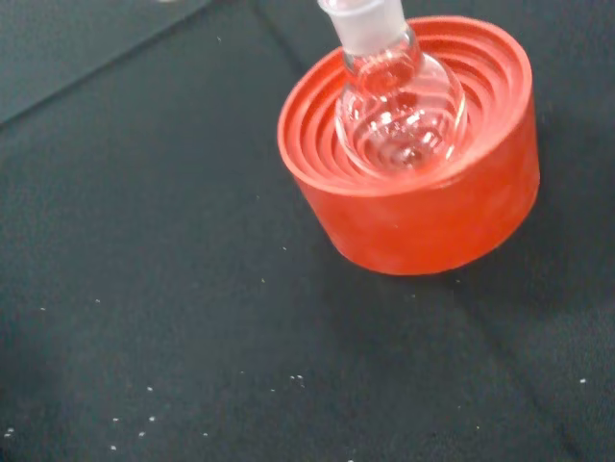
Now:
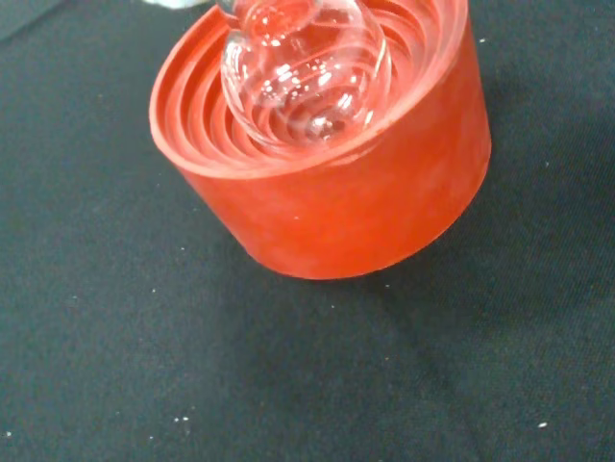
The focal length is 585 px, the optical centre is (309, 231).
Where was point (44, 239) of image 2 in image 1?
[163, 238]
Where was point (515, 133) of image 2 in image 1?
[558, 166]
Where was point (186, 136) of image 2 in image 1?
[306, 161]
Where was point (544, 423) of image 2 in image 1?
[584, 380]
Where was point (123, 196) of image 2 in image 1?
[229, 206]
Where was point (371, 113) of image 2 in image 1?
[451, 148]
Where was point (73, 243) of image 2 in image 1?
[189, 242]
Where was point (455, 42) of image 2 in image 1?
[522, 101]
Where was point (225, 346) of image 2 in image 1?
[327, 324]
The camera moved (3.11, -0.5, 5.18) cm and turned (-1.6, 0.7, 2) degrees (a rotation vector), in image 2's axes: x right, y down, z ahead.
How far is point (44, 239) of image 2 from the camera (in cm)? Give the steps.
Same point in image 1: (163, 238)
Lens distortion: small
Corrected for the turn = (163, 238) rotated by (1.6, -0.7, -2) degrees = (155, 227)
Parallax in x = 155 - 44 = 111 px
Pixels from centre = 155 - 309 = -154 px
Depth = (focal length * move right - pixels from centre * move ahead) / parallax = (585 * 3.11 - (-154) * 5.18) / 111 = (1819.35 - (-797.72)) / 111 = 2617.07 / 111 = 23.6 cm
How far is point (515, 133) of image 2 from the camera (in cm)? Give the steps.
Same point in image 1: (558, 166)
Lens distortion: small
Corrected for the turn = (558, 166) rotated by (1.6, -0.7, -2) degrees = (548, 141)
Parallax in x = 548 - 515 = 33 px
Pixels from centre = 548 - 309 = 239 px
Depth = (focal length * move right - pixels from centre * move ahead) / parallax = (585 * 3.11 - 239 * 5.18) / 33 = (1819.35 - 1238.02) / 33 = 581.33 / 33 = 17.6 cm
